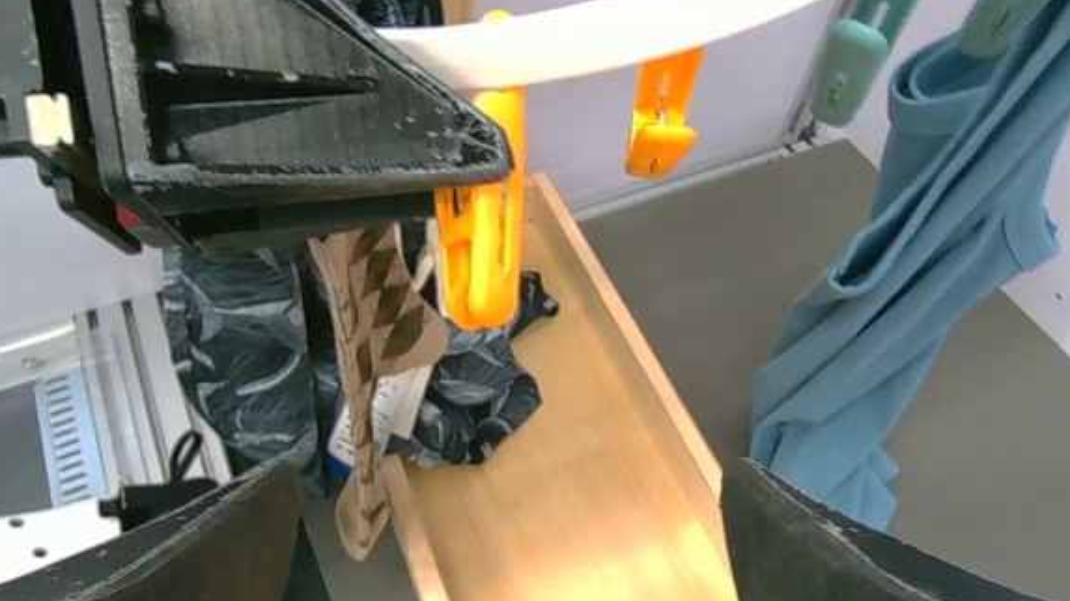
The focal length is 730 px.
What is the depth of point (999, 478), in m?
0.618
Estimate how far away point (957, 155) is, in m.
0.338
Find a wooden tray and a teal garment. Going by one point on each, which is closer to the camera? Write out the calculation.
Wooden tray: at (585, 555), depth ≈ 55.5 cm
Teal garment: at (921, 237), depth ≈ 38.6 cm
Depths: 38.6 < 55.5
Closer to the camera: teal garment
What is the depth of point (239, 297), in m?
0.409
